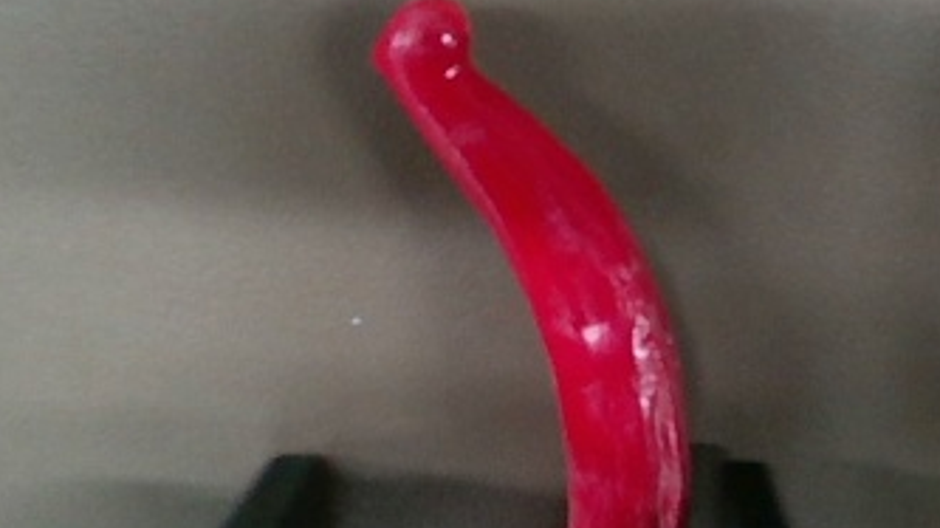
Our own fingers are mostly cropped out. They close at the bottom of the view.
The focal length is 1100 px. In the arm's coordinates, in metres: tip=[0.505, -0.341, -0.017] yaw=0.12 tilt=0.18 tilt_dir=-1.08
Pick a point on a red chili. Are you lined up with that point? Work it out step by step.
Red chili: pixel (574, 348)
Going straight down, the gripper lands at: (518, 516)
Offset right in the picture ≈ 0.007 m
Offset up in the picture ≈ 0.041 m
Picture right, in the arm's axes = (cos(yaw), sin(yaw)) = (cos(0.12), sin(0.12)) = (0.993, 0.120)
Picture up, in the arm's axes = (-sin(yaw), cos(yaw)) = (-0.120, 0.993)
Move = offset right × picture right + offset up × picture up = 0.007 × (0.993, 0.120) + 0.041 × (-0.120, 0.993) = (0.002, 0.042) m
Goal = tip + move = (0.505, -0.341) + (0.002, 0.042) = (0.507, -0.299) m
Length of the move = √(0.002² + 0.042²) = 0.042 m
Lined up (within 0.02 m)? 0.042 ≥ 0.02, so no
